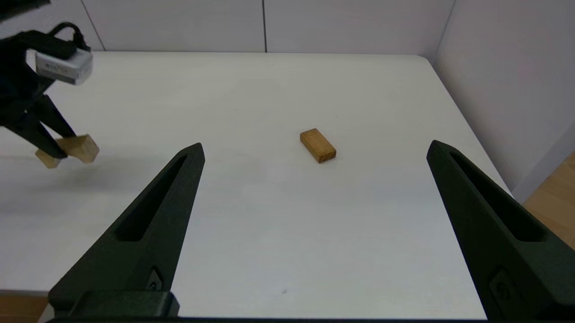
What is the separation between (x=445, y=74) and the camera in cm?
60.4

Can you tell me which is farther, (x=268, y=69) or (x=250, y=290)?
(x=268, y=69)

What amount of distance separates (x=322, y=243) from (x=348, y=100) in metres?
0.312

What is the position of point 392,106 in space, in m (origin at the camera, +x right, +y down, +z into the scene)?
(0.192, -0.105, 0.533)

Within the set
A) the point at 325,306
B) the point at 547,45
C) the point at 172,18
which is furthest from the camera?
the point at 172,18

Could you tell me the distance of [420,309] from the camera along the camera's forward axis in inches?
10.97

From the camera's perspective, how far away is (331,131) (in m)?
0.482

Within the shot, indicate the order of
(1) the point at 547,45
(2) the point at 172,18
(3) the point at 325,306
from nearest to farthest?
1. (3) the point at 325,306
2. (1) the point at 547,45
3. (2) the point at 172,18

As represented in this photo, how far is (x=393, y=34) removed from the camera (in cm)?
62.7

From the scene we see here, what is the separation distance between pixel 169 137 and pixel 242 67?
10.24 inches

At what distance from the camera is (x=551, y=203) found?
0.388m

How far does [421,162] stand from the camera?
425 millimetres

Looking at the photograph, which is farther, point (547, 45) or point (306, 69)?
point (306, 69)

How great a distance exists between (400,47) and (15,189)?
734mm

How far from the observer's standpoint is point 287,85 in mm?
590

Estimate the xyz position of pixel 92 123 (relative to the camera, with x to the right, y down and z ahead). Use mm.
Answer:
(-341, -69, 502)

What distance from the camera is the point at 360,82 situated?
0.596 m

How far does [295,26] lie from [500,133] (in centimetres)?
43.6

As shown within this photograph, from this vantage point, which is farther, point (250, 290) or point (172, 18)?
point (172, 18)

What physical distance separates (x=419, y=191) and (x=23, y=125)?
1.551 feet

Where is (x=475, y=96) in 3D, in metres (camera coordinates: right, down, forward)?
(0.323, -0.115, 0.496)

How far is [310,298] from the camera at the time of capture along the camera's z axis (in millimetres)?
288

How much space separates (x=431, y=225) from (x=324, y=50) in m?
0.464
